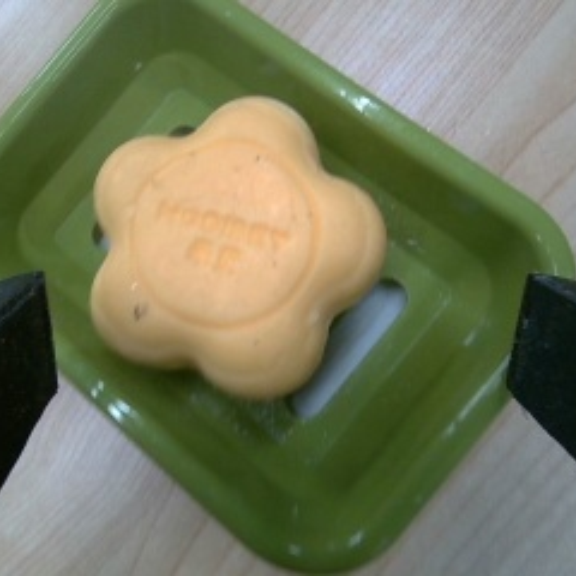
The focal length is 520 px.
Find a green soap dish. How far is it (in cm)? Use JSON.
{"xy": [18, 181], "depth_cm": 13.3}
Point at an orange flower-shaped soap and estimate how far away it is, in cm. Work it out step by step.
Pixel: (236, 246)
Endpoints: (143, 361), (306, 126)
Size in the image = sqrt((306 - 143)**2 + (361 - 126)**2) = 286 px
Actual size ~ 5.9 cm
Depth = focal length * actual size / size in the image = 520 * 5.9 / 286 = 10.7 cm
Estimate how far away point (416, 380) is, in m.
0.12
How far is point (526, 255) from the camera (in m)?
0.11
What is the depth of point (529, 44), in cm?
14.6
